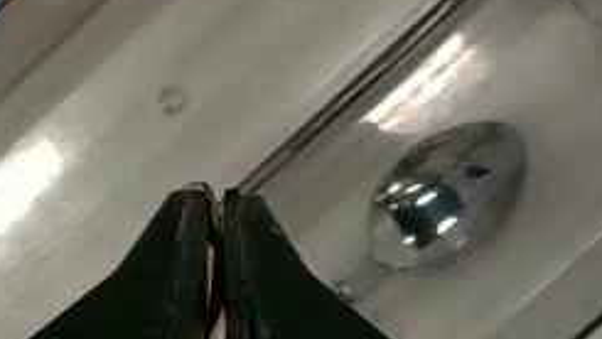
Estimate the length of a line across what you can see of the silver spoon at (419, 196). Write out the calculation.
Real span ≈ 3.1 cm
Edges: (401, 159), (451, 260)
Apparent span = sqrt((451 - 401)^2 + (260 - 159)^2) = 113 px
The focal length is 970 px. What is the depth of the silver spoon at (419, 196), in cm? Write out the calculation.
Depth = focal length * real span / apparent span = 970 * 3.1 / 113 = 26.6 cm
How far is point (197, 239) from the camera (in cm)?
11.9
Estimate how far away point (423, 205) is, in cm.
26.1
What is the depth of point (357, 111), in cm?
29.4
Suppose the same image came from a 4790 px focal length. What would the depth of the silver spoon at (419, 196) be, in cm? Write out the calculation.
Depth = focal length * real span / apparent span = 4790 * 3.1 / 113 = 131.4 cm
